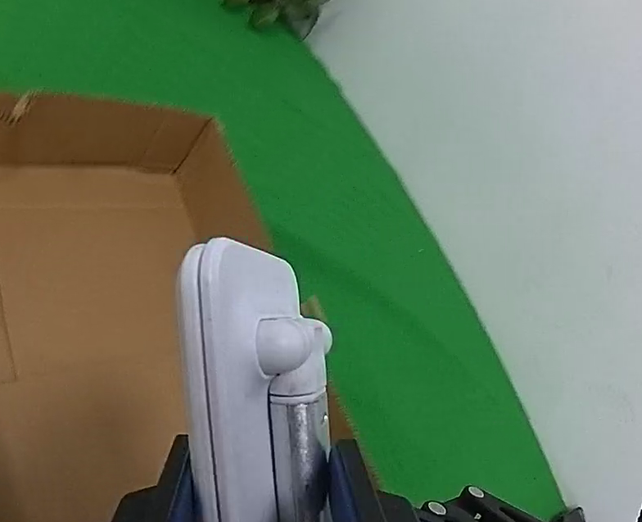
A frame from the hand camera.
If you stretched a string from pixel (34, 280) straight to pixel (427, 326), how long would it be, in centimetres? around 43.7 cm
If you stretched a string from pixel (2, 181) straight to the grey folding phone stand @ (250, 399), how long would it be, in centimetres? around 31.3 cm
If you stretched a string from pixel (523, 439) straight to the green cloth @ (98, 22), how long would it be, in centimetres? around 76.8 cm
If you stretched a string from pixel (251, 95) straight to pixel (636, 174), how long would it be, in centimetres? around 51.1 cm
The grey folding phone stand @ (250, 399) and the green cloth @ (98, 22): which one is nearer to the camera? the grey folding phone stand
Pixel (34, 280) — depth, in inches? around 11.8 in
